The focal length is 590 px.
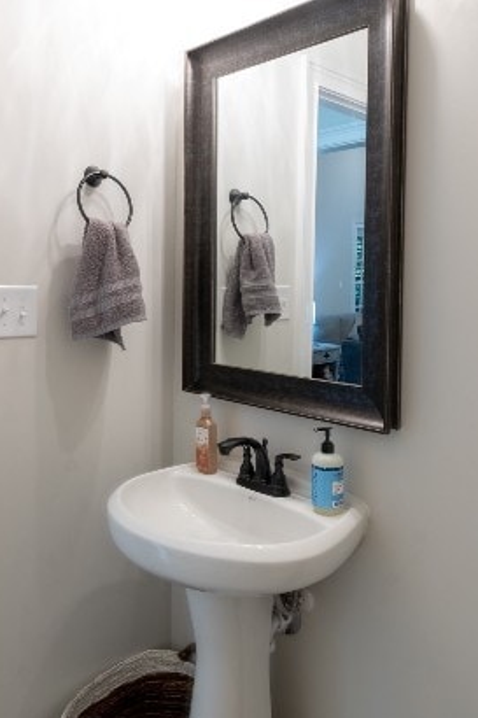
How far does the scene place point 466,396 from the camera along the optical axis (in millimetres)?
1143

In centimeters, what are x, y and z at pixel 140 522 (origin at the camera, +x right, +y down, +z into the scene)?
(-20, 33, 122)

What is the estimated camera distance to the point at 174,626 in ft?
6.14

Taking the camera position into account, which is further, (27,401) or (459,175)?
(27,401)

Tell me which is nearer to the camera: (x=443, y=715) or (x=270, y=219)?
(x=443, y=715)

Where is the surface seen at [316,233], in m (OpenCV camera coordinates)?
(0.18, -0.29, 1.34)

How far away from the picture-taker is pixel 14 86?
1.29 metres

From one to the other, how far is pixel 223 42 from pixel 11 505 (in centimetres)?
128

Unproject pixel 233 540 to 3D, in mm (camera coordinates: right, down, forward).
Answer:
(-16, 423, 1436)

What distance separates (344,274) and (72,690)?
130cm

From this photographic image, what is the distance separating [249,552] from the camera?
109 cm

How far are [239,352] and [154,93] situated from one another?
771 millimetres

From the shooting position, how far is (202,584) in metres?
1.11

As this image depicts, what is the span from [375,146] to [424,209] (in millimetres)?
166

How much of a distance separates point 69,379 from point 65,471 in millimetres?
242

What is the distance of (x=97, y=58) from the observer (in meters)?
1.44

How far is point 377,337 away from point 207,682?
81 cm

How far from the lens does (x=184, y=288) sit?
1.66m

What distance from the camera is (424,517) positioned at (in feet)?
4.03

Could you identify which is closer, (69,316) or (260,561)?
(260,561)

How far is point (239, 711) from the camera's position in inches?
51.3
